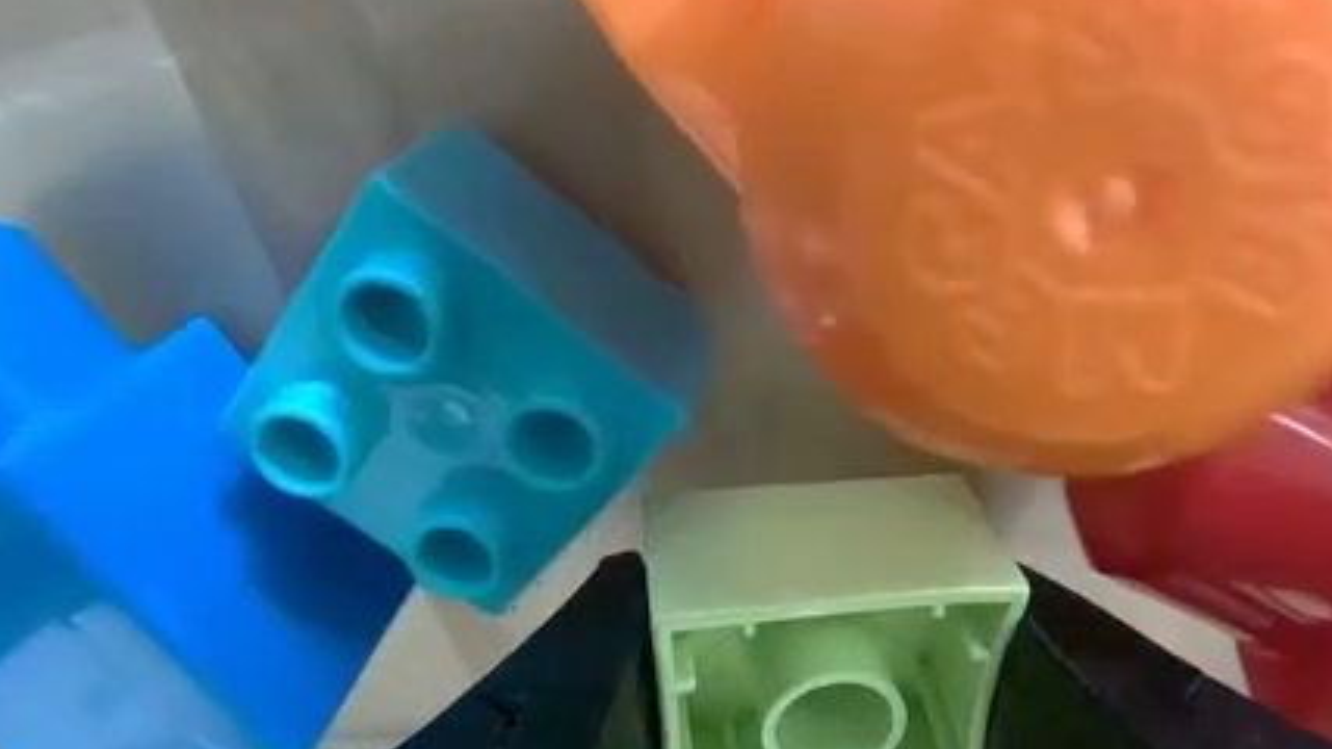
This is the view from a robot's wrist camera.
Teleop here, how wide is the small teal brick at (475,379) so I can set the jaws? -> 32 mm
